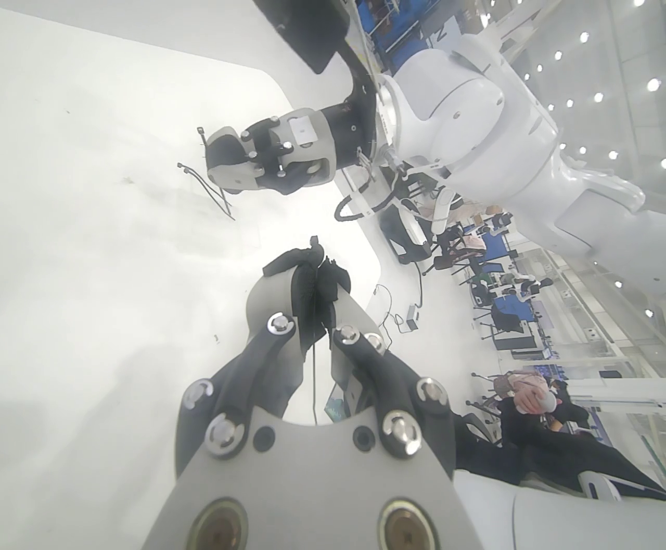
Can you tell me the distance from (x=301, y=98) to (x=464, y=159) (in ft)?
7.847

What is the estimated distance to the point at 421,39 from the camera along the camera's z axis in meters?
4.316

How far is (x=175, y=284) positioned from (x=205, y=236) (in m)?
0.080

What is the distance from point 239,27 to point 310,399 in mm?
2515

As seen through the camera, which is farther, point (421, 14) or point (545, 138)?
point (421, 14)

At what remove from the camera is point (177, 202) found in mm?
307

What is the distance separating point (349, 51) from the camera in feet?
0.504

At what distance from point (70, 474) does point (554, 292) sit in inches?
231.64

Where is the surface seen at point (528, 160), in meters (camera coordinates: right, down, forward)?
(0.208, -0.113, 0.231)

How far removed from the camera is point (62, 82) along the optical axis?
25.2cm

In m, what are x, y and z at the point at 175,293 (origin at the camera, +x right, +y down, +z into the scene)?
(-0.169, 0.024, 0.271)

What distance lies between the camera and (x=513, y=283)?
12.943ft

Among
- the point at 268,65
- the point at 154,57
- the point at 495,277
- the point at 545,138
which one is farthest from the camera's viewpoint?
the point at 495,277

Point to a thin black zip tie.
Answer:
(314, 382)

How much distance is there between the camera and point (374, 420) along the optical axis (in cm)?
6.4

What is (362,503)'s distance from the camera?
4.7cm

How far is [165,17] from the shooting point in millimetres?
1231
